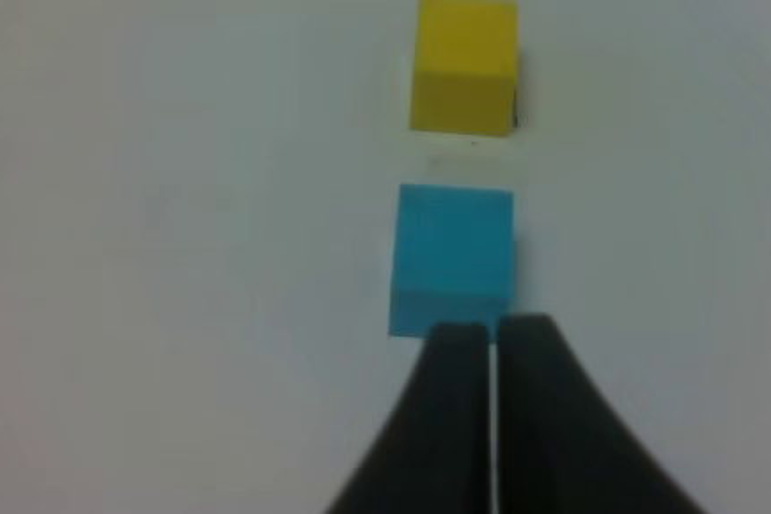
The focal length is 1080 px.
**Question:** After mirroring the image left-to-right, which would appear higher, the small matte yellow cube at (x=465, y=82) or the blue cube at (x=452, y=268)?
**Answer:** the small matte yellow cube

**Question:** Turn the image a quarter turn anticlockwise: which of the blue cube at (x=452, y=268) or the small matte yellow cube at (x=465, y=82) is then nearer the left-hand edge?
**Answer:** the small matte yellow cube

